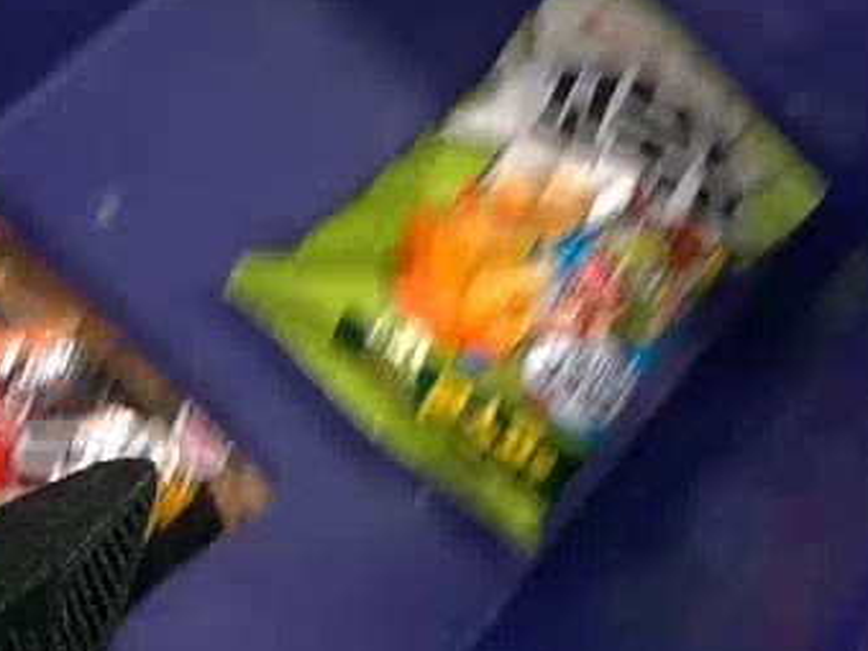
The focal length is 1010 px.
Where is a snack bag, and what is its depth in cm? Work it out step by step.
Location: (482, 306)
Edge pixels: (364, 427), (718, 72)
Apparent size = √((718 - 364)² + (427 - 72)²) = 501 px
Real size ≈ 21.8 cm
Depth = focal length × real size / apparent size = 1010 × 21.8 / 501 = 43.9 cm
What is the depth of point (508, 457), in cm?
40.5
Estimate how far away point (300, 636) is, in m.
0.409
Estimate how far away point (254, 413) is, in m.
0.421
